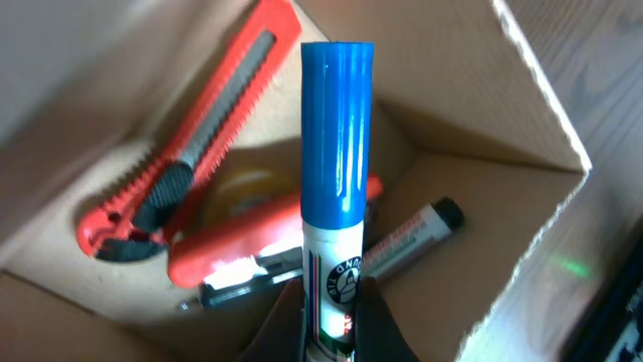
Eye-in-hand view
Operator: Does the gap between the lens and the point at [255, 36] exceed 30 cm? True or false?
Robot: false
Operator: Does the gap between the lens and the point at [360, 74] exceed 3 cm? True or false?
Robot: true
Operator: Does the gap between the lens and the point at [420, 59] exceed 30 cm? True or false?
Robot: false
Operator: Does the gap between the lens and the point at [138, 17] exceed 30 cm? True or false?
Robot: false
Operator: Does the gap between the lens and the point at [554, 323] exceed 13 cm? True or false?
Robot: true
